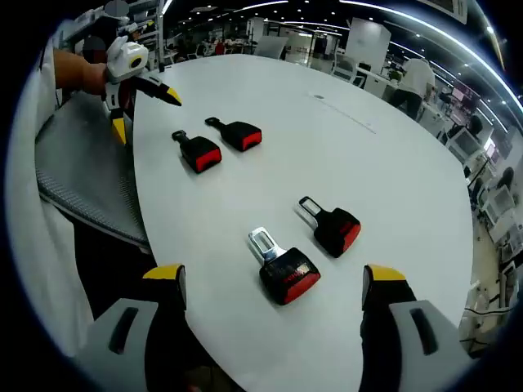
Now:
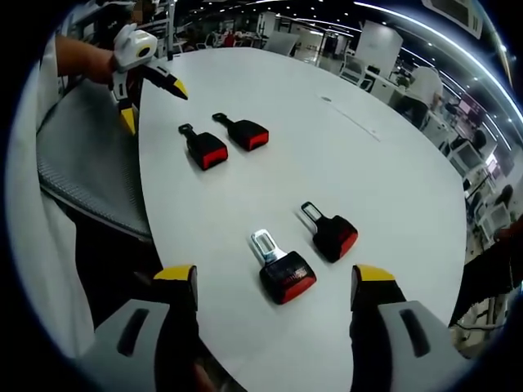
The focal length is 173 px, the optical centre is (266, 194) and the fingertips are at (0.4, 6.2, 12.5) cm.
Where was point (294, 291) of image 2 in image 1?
[297, 290]
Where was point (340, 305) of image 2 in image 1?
[347, 302]
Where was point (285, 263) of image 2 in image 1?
[285, 260]
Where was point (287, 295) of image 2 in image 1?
[289, 294]
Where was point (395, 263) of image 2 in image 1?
[402, 254]
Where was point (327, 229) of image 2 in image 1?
[328, 222]
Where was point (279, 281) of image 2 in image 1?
[280, 279]
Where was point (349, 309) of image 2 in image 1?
[360, 309]
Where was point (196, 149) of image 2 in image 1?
[189, 154]
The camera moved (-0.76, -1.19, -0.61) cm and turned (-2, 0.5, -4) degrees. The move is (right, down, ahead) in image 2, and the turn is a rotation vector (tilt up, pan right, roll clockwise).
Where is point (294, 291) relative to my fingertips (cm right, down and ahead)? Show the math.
In image 1: (297, 290)
Lens distortion: too large to triangulate
Estimated depth ≈ 16.2 cm
Right of the camera ≈ 3.0 cm
Down from the camera ≈ 10.4 cm
From the fingertips = (right, down, depth) - fingertips = (3.0, 10.4, 16.2) - (0.4, 6.2, 12.5) = (2.6, 4.2, 3.7) cm
Between the fingers? no
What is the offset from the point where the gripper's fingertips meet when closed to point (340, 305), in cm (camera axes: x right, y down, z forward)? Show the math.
In image 1: (347, 302)
Lens distortion: too large to triangulate
Estimated depth ≈ 17.0 cm
Right of the camera ≈ 9.3 cm
Down from the camera ≈ 14.0 cm
From the fingertips = (right, down, depth) - fingertips = (9.3, 14.0, 17.0) - (0.4, 6.2, 12.5) = (8.9, 7.8, 4.5) cm
Between the fingers? no
